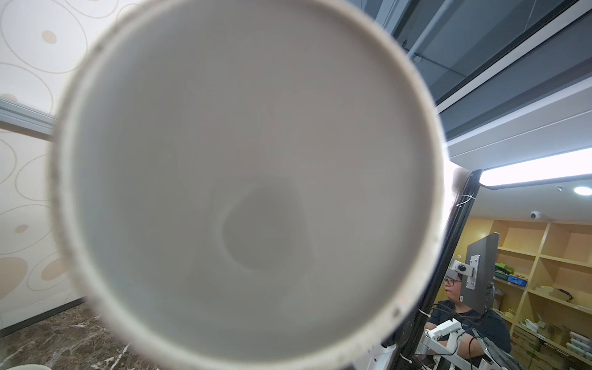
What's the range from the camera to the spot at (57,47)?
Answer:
0.345 m
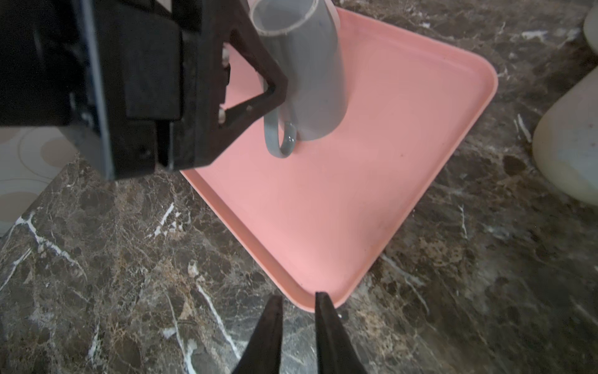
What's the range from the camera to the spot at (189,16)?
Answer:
0.068 m
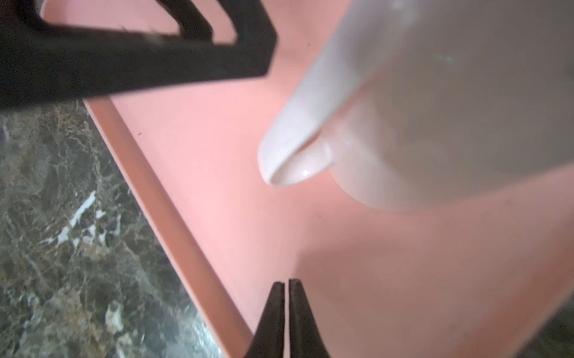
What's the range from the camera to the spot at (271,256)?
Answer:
0.115 m
